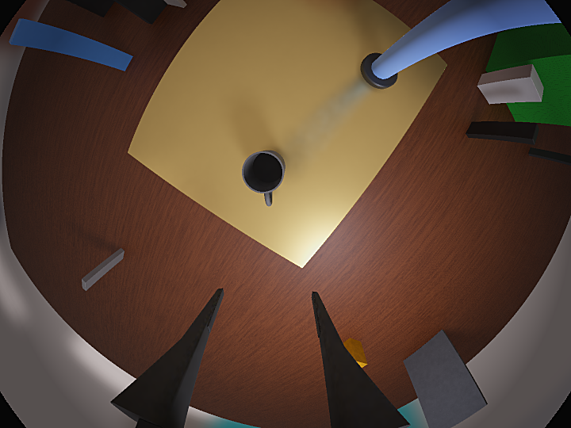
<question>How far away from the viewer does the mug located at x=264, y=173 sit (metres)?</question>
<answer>0.461 metres</answer>
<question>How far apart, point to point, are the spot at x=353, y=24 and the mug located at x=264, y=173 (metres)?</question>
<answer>0.437 metres</answer>
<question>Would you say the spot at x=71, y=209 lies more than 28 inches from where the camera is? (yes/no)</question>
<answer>Yes</answer>
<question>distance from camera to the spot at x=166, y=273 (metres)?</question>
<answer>1.374 metres</answer>
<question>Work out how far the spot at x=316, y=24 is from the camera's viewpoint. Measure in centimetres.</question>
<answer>34.3 centimetres</answer>
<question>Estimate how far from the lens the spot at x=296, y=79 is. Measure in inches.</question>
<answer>15.5 inches</answer>
